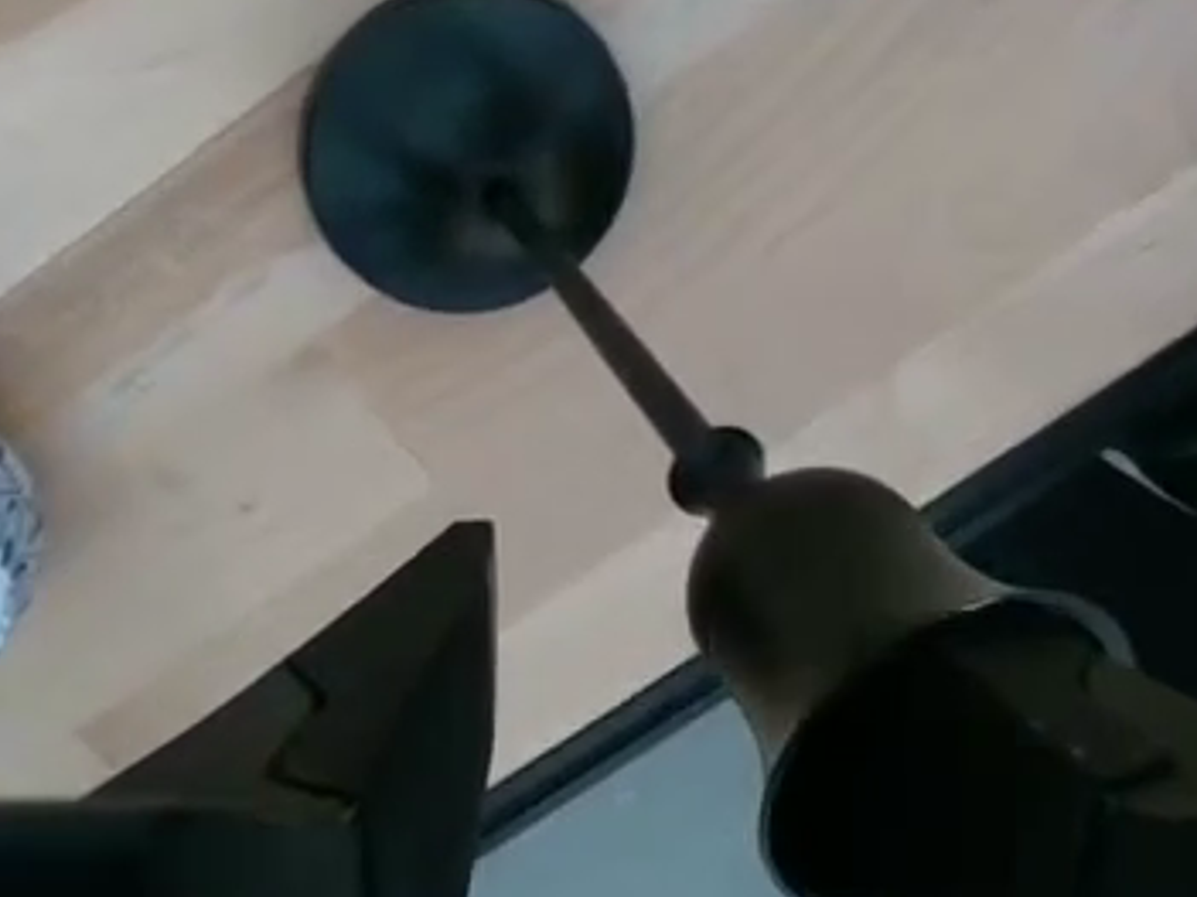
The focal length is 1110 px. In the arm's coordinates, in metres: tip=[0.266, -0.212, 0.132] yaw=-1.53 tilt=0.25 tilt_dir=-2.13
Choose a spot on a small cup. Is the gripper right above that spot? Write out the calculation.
Small cup: at (830, 605)
Spot straight below the gripper: (456, 166)
Gap right in the picture ≈ 0.007 m
Gap up in the picture ≈ 0.015 m, ignoring height (the point only appears below the landing spot because of the viewpoint)
Picture right, in the arm's axes = (cos(yaw), sin(yaw)) = (cos(-1.53), sin(-1.53)) = (0.041, -0.999)
Picture up, in the arm's axes = (-sin(yaw), cos(yaw)) = (0.999, 0.041)
Move = gap right * picture right + gap up * picture up = 0.007 * (0.041, -0.999) + 0.015 * (0.999, 0.041) = (0.015, -0.006) m
New position = tip + move = (0.266, -0.212) + (0.015, -0.006) = (0.281, -0.218) m
Length of the move = sqrt(0.015^2 + (-0.006)^2) = 0.016 m
Lined up (within 0.02 m)? 0.016 < 0.02, so yes
